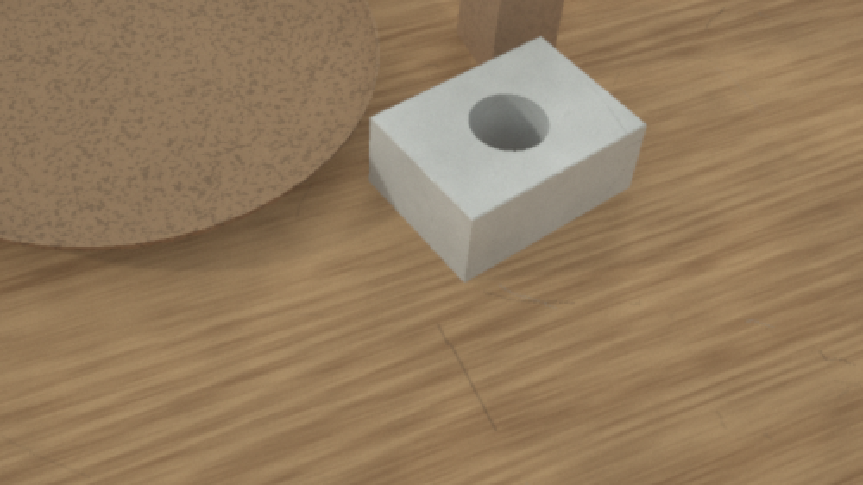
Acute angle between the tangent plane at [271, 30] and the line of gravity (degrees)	89
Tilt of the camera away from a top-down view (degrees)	39
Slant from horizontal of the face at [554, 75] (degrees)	0
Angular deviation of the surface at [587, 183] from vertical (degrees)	0
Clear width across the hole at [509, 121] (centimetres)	2.6
